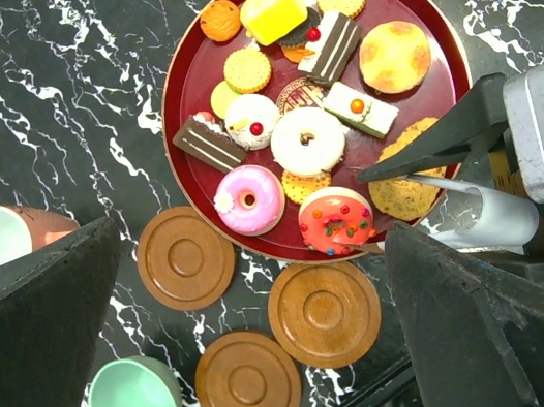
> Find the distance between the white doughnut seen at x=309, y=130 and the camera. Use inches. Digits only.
16.7
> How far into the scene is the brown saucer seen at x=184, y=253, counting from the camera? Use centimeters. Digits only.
47.3
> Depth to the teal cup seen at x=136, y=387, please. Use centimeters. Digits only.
46.0
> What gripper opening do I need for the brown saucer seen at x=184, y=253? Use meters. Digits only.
0.107
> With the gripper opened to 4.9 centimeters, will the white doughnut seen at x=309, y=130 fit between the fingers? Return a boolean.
false
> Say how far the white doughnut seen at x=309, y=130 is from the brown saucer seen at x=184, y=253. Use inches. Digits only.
7.3
